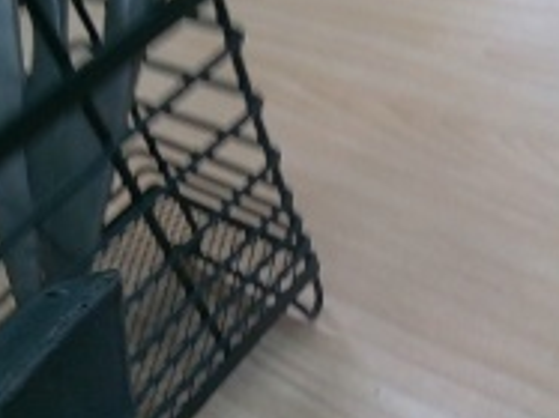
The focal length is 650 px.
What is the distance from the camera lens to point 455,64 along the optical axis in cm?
31.8

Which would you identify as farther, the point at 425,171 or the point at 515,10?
the point at 515,10

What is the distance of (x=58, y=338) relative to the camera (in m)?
0.075

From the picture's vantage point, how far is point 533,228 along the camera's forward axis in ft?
0.770

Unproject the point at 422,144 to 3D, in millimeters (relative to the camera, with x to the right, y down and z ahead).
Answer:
(63, -27, 281)

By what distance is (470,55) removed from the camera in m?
0.321

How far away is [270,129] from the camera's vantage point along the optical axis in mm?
315

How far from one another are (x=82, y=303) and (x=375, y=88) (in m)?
0.256

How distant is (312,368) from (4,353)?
0.153 meters

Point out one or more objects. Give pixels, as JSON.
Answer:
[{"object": "utensils", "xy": [28, 135]}, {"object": "basket", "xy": [201, 210]}]

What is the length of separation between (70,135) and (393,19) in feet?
0.856

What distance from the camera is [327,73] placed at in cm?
33.8

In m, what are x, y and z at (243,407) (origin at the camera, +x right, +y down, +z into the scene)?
(-0.012, 0.066, 0.210)

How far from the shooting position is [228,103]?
1.111 feet

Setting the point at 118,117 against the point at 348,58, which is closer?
the point at 118,117

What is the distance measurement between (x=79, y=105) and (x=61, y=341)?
62mm

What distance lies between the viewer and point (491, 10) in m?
0.345

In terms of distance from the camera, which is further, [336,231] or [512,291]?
[336,231]
